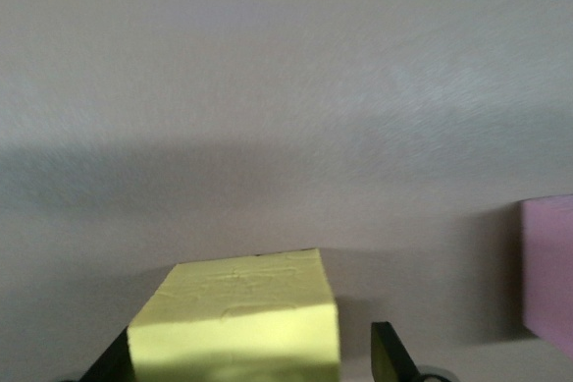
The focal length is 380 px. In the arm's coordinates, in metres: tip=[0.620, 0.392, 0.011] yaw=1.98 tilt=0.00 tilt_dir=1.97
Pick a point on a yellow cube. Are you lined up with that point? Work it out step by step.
Yellow cube: pixel (239, 340)
Going straight down, the gripper lands at: (260, 327)
Error right in the image ≈ -0.003 m
Error up in the image ≈ 0.021 m, after correcting for the viewing angle (in raw pixels, the point is below the landing spot)
Image right, in the arm's axes = (cos(yaw), sin(yaw)) = (cos(1.98), sin(1.98)) = (-0.398, 0.917)
Image up, in the arm's axes = (-sin(yaw), cos(yaw)) = (-0.917, -0.398)
Move = error right × image right + error up × image up = -0.003 × (-0.398, 0.917) + 0.021 × (-0.917, -0.398) = (-0.018, -0.011) m
Goal = tip + move = (0.620, 0.392) + (-0.018, -0.011) = (0.602, 0.381) m
Length of the move = √((-0.018)² + (-0.011)²) = 0.021 m
Lined up (within 0.02 m)? 0.021 ≥ 0.02, so no
